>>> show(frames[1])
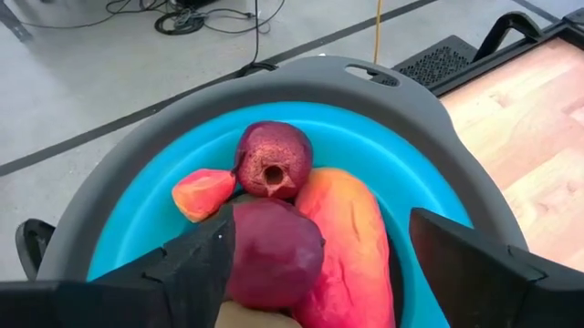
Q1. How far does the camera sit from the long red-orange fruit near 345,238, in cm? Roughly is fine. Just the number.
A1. 15

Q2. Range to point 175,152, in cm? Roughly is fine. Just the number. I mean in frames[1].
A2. 17

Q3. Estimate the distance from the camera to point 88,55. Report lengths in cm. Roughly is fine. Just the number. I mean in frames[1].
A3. 182

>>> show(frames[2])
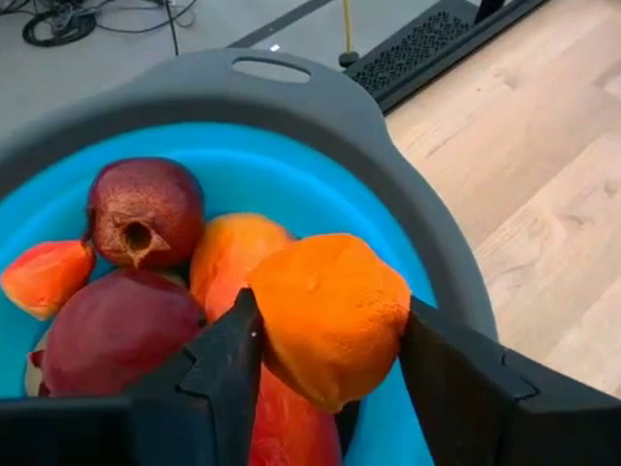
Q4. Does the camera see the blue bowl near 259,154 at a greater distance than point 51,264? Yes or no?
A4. yes

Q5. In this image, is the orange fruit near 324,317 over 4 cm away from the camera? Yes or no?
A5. yes

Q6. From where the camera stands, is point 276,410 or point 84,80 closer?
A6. point 276,410

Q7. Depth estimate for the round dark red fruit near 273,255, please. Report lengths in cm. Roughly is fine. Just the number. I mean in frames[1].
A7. 12

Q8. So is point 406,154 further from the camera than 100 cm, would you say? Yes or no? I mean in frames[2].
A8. no

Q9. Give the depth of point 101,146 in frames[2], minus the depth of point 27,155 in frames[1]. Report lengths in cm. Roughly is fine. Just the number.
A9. -125

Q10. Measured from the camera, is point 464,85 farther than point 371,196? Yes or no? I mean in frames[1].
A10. yes

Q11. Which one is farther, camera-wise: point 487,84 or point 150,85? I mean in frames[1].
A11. point 150,85

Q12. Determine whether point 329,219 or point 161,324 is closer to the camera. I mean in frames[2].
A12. point 161,324

